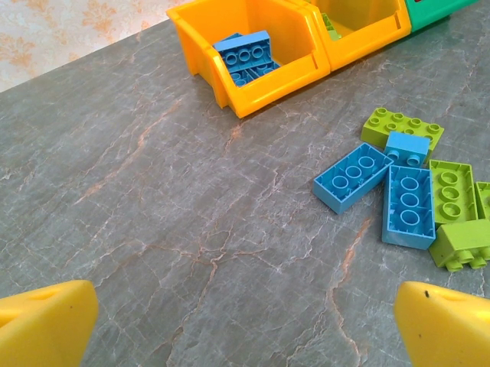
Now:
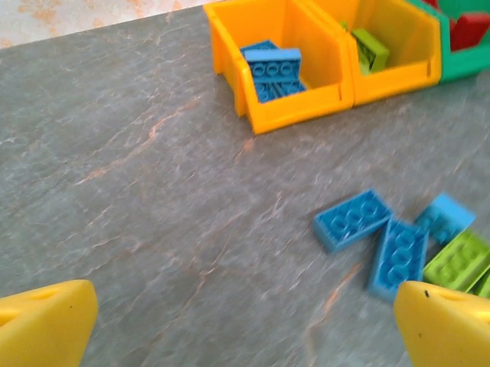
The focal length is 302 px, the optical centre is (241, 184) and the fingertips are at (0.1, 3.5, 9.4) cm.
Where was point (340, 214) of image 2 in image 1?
[339, 173]
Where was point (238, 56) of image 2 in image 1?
[207, 46]
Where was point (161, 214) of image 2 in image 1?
[162, 213]
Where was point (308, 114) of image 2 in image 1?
[288, 88]
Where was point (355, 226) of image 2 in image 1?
[356, 182]
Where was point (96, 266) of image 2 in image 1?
[106, 276]
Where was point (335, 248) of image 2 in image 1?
[341, 206]
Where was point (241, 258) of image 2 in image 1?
[249, 238]
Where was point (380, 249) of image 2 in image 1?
[387, 199]
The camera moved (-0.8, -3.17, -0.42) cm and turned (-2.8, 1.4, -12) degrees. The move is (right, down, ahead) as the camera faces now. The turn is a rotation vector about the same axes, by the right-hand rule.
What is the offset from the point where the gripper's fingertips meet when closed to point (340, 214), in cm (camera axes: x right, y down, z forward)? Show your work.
Same point in image 1: (339, 173)
Lens distortion: small
With the camera's turn undone = (339, 173) rotated by (2.8, -1.4, 12) degrees = (333, 178)
Disparity in y = 178 − 214 = -36 px
Pixels from centre = 178 − 184 = -6 px
Depth = (focal length × move down − pixels from centre × move ahead) ÷ disparity = (302 × (-3.17) − (-6) × (-0.42)) ÷ (-36) = (-957.34 − 2.52) ÷ (-36) = -959.86 ÷ (-36) = 26.7 cm
Right of the camera = (x − centre x) × depth ÷ focal length = (340 − 241) × 26.7 ÷ 302 = 8.8 cm
Down from the camera = (y − centre y) × depth ÷ focal length = (214 − 184) × 26.7 ÷ 302 = 2.7 cm
From the fingertips = (right, down, depth) − fingertips = (8.8, 2.7, 26.7) − (0.1, 3.5, 9.4) = (8.7, -0.8, 17.3) cm
Between the fingers? no
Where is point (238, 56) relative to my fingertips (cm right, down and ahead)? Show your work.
Same point in image 1: (207, 46)
Lens distortion: small
With the camera's turn undone = (207, 46) rotated by (2.8, -1.4, 12) degrees = (230, 23)
Disparity in y = 23 − 56 = -33 px
Pixels from centre = 23 − 184 = -161 px
Depth = (focal length × move down − pixels from centre × move ahead) ÷ disparity = (302 × (-3.17) − (-161) × (-0.42)) ÷ (-33) = (-957.34 − 67.62) ÷ (-33) = -1024.96 ÷ (-33) = 31.1 cm
Right of the camera = (x − centre x) × depth ÷ focal length = (238 − 241) × 31.1 ÷ 302 = -0.3 cm
Down from the camera = (y − centre y) × depth ÷ focal length = (56 − 184) × 31.1 ÷ 302 = -13.2 cm
From the fingertips = (right, down, depth) − fingertips = (-0.3, -13.2, 31.1) − (0.1, 3.5, 9.4) = (-0.4, -16.7, 21.7) cm
Between the fingers? no
